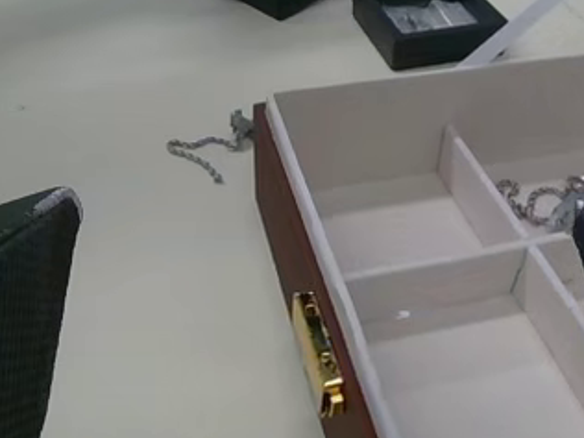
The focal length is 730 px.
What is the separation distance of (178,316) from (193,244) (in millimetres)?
38

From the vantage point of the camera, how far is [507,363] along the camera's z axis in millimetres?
253

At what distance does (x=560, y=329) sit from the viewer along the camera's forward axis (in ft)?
0.81

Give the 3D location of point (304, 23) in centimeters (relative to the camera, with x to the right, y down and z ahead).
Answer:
(0.7, -11.9, 43.2)

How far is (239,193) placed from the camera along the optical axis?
323 millimetres

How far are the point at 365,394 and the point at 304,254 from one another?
5.6 cm

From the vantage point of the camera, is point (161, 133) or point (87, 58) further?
point (87, 58)

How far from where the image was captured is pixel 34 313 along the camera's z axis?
0.272 feet

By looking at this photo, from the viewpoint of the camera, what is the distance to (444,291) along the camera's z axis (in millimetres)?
260

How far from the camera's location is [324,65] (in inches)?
15.71

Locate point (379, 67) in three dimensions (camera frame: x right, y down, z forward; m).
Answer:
(0.048, -0.085, 0.399)

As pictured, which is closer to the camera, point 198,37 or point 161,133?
point 161,133

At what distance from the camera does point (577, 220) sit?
101 mm

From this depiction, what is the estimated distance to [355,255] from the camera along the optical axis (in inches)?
11.38

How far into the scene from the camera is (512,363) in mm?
253

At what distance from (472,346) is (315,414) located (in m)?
0.06

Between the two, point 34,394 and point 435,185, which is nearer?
point 34,394

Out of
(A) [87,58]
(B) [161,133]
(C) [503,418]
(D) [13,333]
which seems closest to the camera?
(D) [13,333]

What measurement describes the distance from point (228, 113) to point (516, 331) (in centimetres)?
17.9

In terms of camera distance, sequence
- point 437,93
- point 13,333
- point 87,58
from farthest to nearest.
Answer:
point 87,58 > point 437,93 > point 13,333

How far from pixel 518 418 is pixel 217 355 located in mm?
103

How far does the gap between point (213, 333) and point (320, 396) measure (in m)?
0.07

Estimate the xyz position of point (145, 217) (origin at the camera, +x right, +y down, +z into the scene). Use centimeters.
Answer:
(-6.4, -0.1, 31.2)
